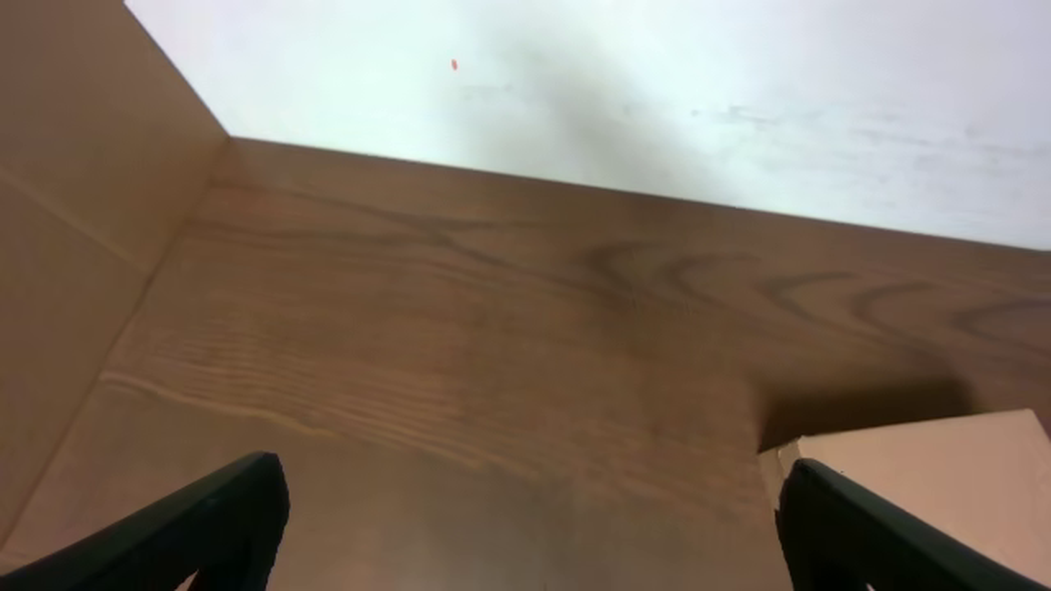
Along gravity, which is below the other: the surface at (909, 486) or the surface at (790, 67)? The surface at (909, 486)
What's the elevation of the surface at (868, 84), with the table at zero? Approx. 7.9 inches
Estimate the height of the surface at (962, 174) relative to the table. Approx. 4.1 inches
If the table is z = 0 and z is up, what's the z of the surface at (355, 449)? Approx. 0.0 inches
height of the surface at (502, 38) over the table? Approx. 8.1 inches
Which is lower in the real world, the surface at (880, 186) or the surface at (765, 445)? The surface at (765, 445)
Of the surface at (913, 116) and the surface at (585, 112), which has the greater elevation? The surface at (913, 116)
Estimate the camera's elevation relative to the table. Approx. 21.8 inches
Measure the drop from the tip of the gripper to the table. Approx. 17.8 inches
